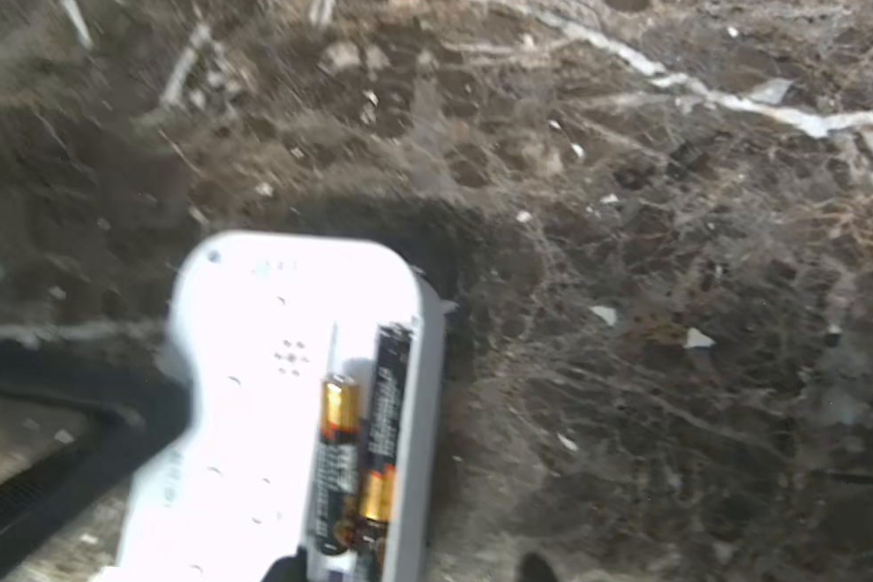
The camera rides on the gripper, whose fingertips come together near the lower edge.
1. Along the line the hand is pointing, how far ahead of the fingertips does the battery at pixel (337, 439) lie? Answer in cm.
Still 5.4 cm.
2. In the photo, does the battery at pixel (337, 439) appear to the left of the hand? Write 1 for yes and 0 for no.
1
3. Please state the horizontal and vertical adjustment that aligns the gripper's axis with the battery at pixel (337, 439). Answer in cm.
It's 1.8 cm to the left and 2.6 cm down in the gripper's frame.
